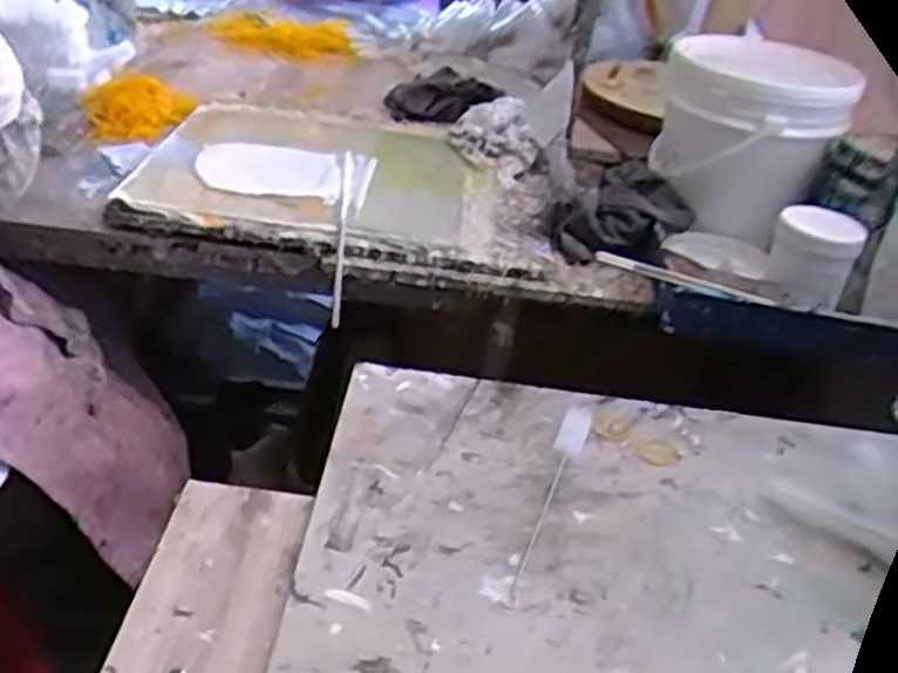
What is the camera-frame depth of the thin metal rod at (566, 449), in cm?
61.6
